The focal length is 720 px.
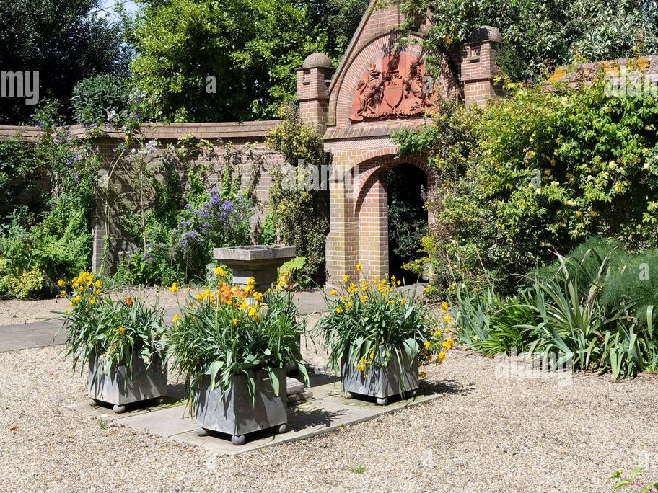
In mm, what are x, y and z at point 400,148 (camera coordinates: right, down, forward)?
(1218, -1674, 12106)

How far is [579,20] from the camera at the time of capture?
1394 centimetres

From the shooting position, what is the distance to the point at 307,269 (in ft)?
44.6

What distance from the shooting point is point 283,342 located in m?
5.13

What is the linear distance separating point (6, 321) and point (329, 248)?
573 cm

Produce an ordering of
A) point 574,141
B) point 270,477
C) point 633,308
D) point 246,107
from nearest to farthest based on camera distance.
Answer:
point 270,477, point 633,308, point 574,141, point 246,107

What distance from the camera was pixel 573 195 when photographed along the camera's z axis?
8939 mm

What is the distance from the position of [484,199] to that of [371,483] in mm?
6306

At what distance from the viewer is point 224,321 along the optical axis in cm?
509

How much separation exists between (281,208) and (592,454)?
9.63 metres

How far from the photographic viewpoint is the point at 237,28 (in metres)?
17.8

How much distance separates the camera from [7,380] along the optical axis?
7.10 metres

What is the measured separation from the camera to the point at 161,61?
18042 millimetres

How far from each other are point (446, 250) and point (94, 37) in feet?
49.5

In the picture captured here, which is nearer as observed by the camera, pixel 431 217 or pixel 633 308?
pixel 633 308

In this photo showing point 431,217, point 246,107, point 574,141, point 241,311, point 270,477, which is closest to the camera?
point 270,477

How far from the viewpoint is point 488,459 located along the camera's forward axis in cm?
464

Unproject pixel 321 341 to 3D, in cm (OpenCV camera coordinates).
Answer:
(-10, 119, 912)

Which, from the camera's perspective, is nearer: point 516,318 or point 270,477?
point 270,477

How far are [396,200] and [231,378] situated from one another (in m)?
10.7

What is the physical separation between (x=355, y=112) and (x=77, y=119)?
5742 mm

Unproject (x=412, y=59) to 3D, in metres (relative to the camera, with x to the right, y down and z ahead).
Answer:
(1.46, -3.28, 12.42)

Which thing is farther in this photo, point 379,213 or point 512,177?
point 379,213
